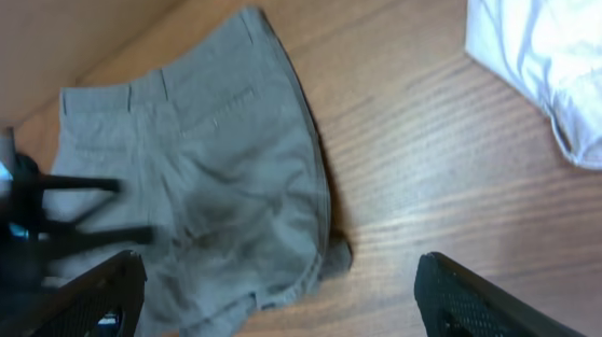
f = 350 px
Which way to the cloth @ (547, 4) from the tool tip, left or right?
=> right
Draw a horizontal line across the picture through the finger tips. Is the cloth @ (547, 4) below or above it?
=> above
